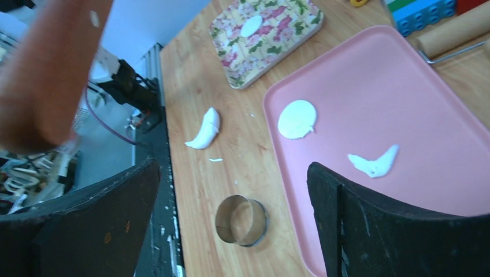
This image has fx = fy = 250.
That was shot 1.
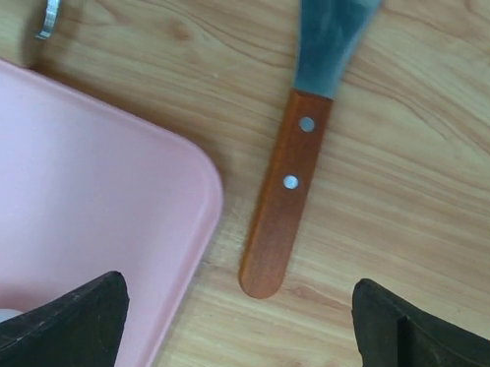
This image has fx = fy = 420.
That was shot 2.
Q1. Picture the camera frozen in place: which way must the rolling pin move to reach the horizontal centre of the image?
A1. right

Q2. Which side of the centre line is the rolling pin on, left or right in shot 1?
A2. right

